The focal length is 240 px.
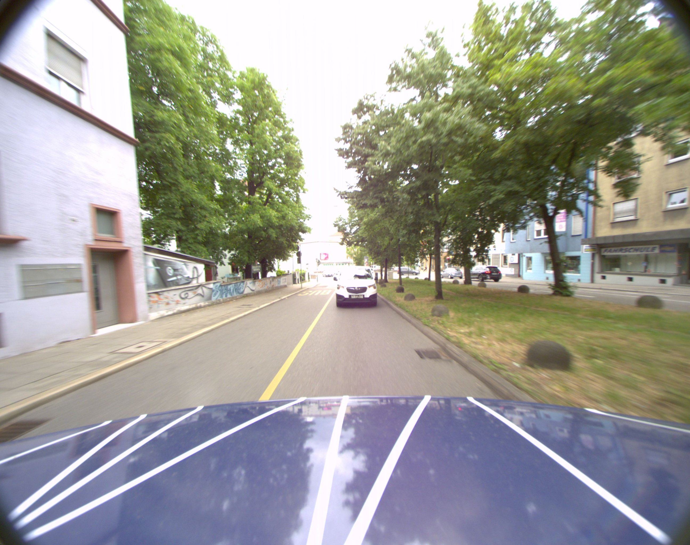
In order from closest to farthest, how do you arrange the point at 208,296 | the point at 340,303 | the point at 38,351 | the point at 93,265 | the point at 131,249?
the point at 38,351 < the point at 93,265 < the point at 131,249 < the point at 340,303 < the point at 208,296

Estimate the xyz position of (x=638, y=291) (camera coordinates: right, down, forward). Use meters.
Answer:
(16.09, 0.89, 13.35)

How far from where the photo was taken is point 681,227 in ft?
44.0

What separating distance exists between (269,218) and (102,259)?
8.91 meters

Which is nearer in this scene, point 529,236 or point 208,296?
point 208,296

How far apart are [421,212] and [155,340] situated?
8131mm

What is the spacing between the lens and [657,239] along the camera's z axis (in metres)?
13.9

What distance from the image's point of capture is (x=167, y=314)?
8788 mm

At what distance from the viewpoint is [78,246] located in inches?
233

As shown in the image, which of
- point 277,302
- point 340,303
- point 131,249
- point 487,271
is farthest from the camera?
point 487,271

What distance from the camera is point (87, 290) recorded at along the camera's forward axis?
19.8ft

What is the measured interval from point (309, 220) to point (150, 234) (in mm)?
11158

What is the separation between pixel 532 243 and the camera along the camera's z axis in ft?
80.2

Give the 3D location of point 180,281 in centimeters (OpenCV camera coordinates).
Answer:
(-676, 24, 988)

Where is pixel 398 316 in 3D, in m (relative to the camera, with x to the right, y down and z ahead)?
(1.72, 1.33, 7.91)

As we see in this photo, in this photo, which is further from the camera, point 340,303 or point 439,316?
point 340,303

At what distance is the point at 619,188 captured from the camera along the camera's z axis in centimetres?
647

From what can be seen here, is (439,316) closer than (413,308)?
Yes

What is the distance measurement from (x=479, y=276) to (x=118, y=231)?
27511 mm

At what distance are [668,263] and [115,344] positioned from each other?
26.7m

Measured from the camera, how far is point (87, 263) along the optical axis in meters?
6.25

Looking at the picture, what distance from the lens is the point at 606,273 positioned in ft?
56.9

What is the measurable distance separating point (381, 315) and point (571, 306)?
557 cm
